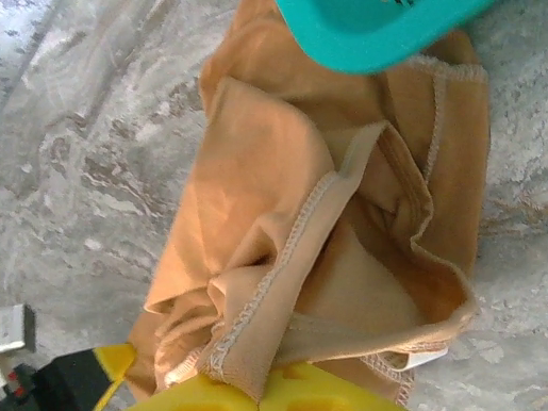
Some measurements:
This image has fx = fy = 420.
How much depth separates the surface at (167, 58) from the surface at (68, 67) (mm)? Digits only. 98
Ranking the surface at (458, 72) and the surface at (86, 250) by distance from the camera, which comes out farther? surface at (86, 250)
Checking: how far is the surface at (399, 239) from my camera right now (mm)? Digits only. 208
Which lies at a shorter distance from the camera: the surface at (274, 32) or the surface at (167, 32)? surface at (274, 32)
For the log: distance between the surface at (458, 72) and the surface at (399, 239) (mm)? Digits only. 88
